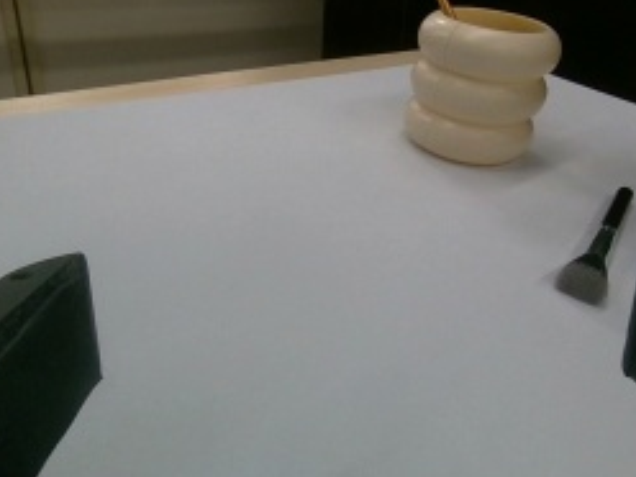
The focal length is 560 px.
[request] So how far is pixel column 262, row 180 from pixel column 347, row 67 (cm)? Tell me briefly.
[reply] roughly 35.2 cm
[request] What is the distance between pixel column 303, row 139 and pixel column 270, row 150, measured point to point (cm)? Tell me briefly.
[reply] 3.4 cm
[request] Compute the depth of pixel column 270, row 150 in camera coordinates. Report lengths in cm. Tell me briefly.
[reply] Looks like 41.1 cm.
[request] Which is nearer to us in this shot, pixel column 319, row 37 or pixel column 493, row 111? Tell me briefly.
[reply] Pixel column 493, row 111 is nearer the lens.
